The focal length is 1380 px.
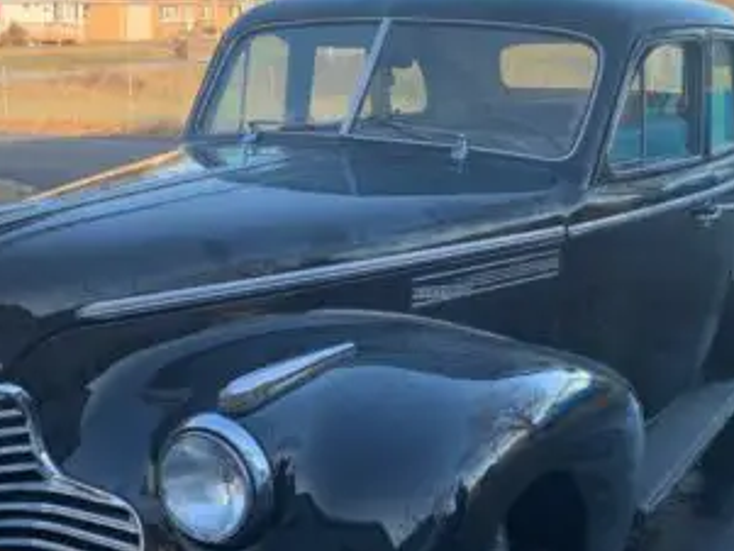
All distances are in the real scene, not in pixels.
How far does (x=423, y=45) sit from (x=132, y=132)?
19.1 meters

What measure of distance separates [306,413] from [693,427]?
259 centimetres

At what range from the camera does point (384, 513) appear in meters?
2.54

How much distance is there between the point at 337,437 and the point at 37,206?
3.45 feet

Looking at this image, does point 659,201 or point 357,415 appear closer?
point 357,415

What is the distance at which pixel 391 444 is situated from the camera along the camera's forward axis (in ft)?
8.59

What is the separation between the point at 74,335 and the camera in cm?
277

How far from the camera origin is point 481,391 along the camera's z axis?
286 centimetres

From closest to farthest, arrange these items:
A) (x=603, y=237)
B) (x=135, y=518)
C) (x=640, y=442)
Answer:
(x=135, y=518), (x=640, y=442), (x=603, y=237)

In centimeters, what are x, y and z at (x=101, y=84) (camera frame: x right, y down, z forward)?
(-628, -453, 3235)

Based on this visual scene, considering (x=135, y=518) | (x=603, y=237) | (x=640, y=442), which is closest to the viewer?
(x=135, y=518)

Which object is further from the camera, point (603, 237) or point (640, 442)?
point (603, 237)

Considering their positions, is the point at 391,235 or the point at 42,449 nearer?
the point at 42,449

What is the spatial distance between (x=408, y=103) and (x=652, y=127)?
86 cm

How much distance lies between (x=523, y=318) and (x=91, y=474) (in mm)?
1573

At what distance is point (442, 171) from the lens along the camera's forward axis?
4.03 m

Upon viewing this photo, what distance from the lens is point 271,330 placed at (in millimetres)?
2995

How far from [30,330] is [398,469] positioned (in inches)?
30.9

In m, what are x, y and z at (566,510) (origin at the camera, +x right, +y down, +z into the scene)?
(0.46, 0.55, 3.24)

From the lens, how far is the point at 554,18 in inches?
176

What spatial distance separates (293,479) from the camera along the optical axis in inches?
99.5

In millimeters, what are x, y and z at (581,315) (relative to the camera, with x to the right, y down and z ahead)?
(629, 119, 4125)

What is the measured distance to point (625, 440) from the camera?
10.8ft
